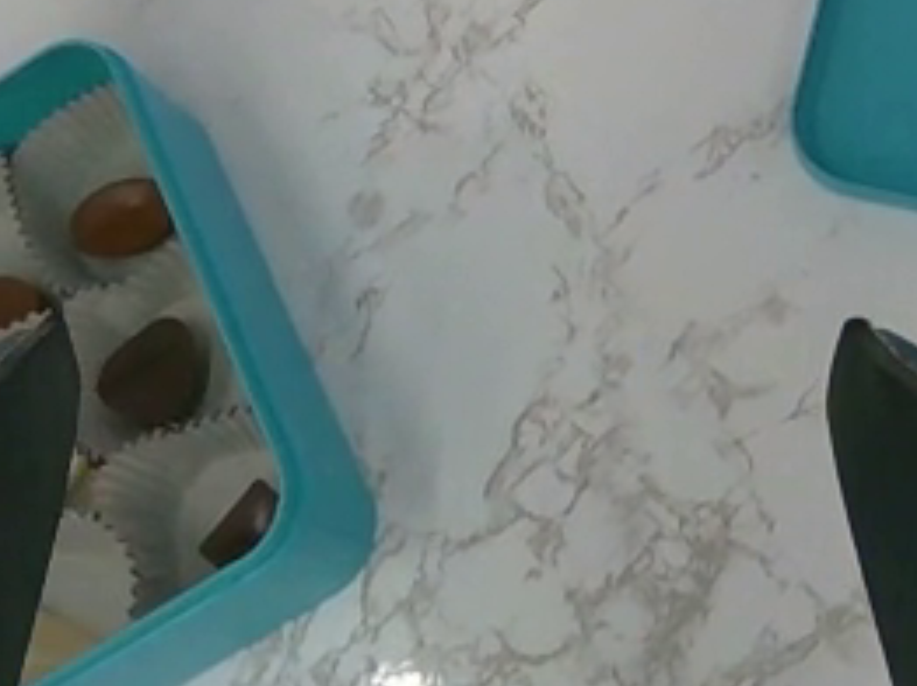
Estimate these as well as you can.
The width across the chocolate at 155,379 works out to 3.3 centimetres.
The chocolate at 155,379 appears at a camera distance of 42.2 centimetres.
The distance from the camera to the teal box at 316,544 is 36.8 centimetres.
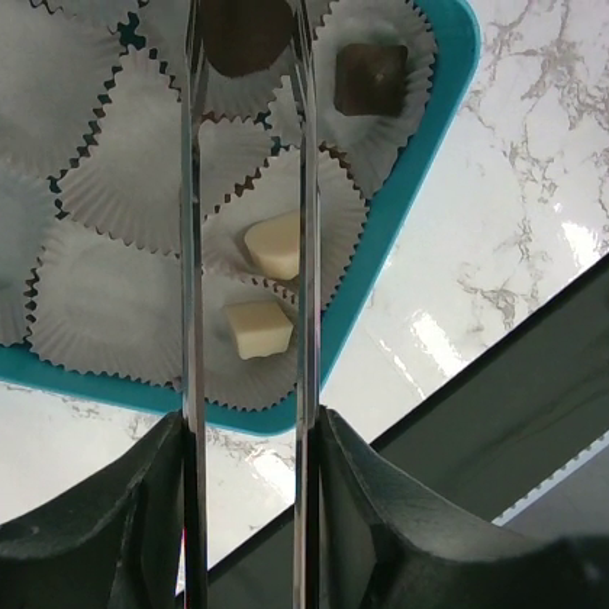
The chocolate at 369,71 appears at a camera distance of 23.0 centimetres.
